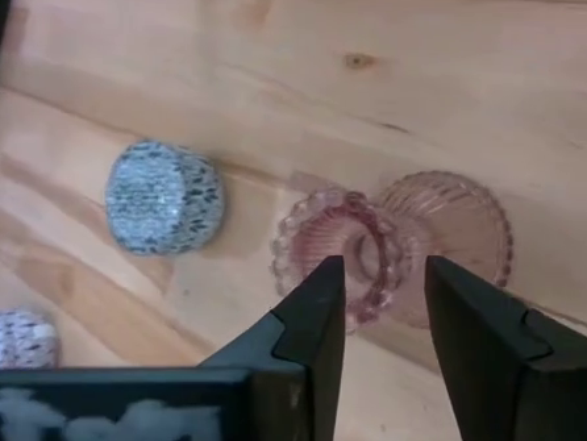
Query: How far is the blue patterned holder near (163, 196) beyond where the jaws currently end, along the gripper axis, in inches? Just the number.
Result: 4.1
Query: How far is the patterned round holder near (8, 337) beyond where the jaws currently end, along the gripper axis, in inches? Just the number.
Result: 5.5
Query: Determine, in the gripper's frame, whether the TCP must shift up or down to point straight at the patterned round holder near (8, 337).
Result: down
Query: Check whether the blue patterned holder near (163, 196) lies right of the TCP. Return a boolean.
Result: False
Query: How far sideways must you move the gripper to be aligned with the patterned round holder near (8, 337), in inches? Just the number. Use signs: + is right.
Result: -9.5
